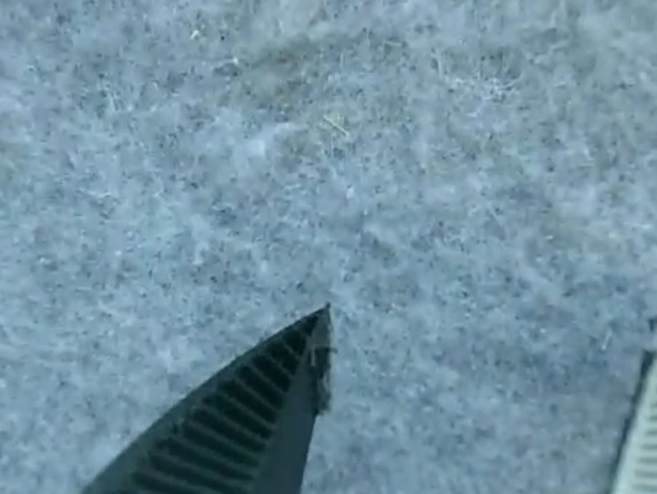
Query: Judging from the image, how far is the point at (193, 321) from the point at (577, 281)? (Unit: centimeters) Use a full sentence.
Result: A straight line from the point at (193, 321) to the point at (577, 281) would be 7.8 centimeters long.
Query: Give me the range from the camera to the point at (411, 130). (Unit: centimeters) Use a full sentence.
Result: The point at (411, 130) has a depth from the camera of 13.1 centimeters.
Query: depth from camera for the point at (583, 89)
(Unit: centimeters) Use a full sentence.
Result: The point at (583, 89) lies at roughly 12.5 centimeters from the camera.
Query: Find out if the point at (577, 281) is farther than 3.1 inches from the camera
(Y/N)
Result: Y
